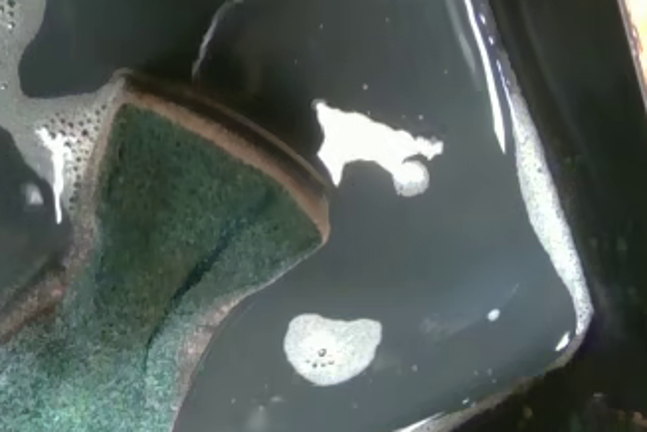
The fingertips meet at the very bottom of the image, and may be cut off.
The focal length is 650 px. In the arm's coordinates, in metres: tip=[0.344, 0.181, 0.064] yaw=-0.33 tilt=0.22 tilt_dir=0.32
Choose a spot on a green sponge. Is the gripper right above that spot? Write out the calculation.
Green sponge: at (204, 216)
Where the gripper would land: (221, 294)
Error right in the picture ≈ -0.003 m
Error up in the picture ≈ 0.018 m
Picture right, in the arm's axes = (cos(yaw), sin(yaw)) = (cos(-0.33), sin(-0.33)) = (0.946, -0.324)
Picture up, in the arm's axes = (-sin(yaw), cos(yaw)) = (0.324, 0.946)
Move = error right × picture right + error up × picture up = -0.003 × (0.946, -0.324) + 0.018 × (0.324, 0.946) = (0.003, 0.018) m
New position = tip + move = (0.344, 0.181) + (0.003, 0.018) = (0.347, 0.199) m
Length of the move = √(0.003² + 0.018²) = 0.018 m
Lined up (within 0.02 m)? 0.018 < 0.02, so yes
